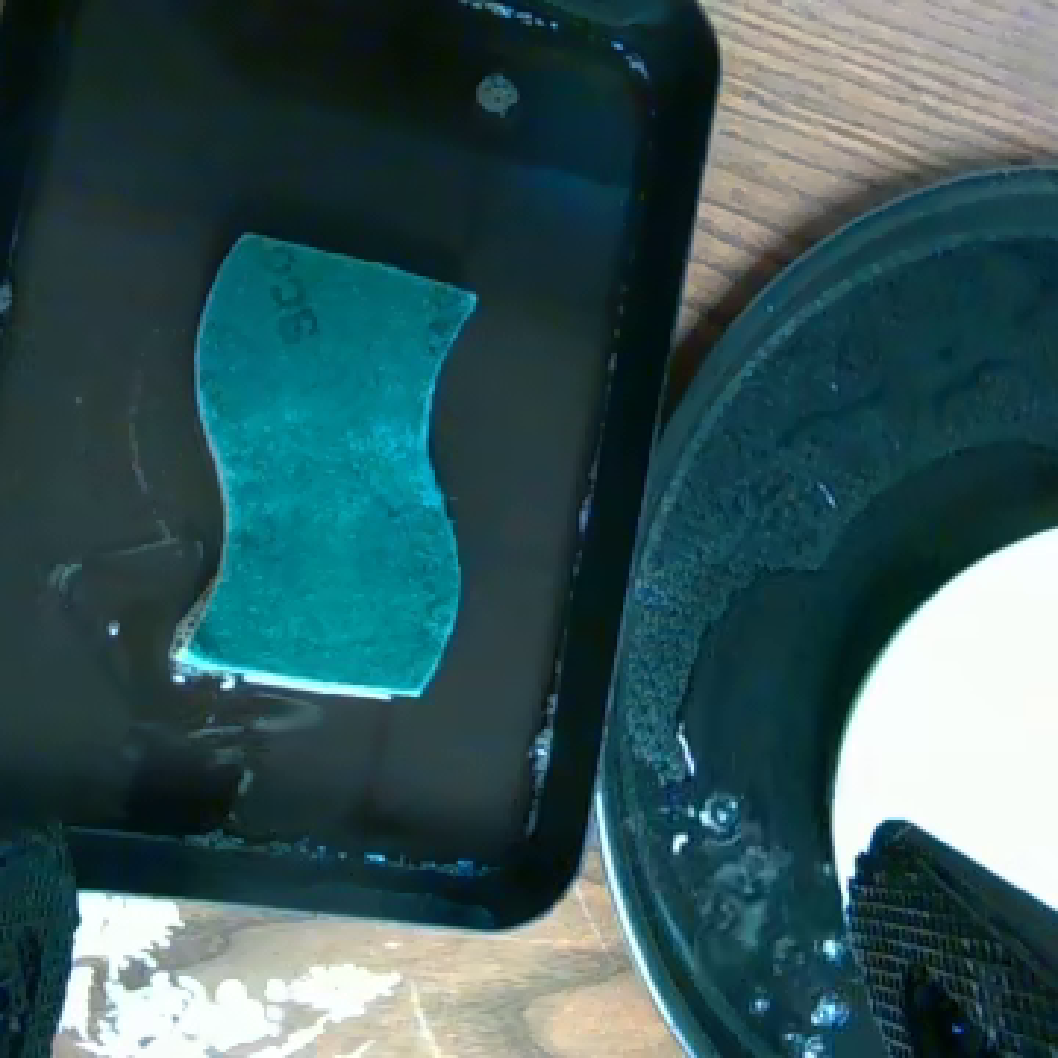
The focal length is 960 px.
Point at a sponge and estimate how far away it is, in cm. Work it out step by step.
Location: (327, 468)
Edge pixels: (314, 691), (340, 254)
Apparent size = sqrt((340 - 314)^2 + (691 - 254)^2) = 438 px
True size: about 12.1 cm
Distance from the camera = focal length * true size / apparent size = 960 * 12.1 / 438 = 26.5 cm
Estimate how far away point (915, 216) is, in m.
0.321
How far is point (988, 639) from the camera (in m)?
0.319
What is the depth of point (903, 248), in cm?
32.3
